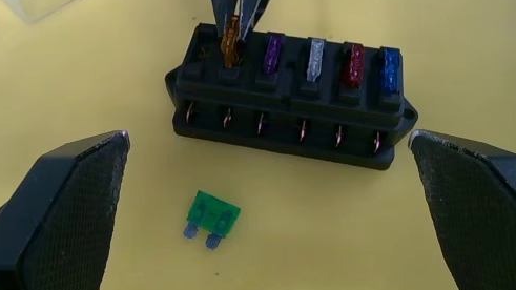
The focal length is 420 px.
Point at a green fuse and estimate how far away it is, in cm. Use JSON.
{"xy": [212, 214], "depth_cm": 16.6}
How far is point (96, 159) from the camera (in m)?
0.08
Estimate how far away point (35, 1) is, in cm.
24.0
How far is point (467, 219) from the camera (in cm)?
8.0
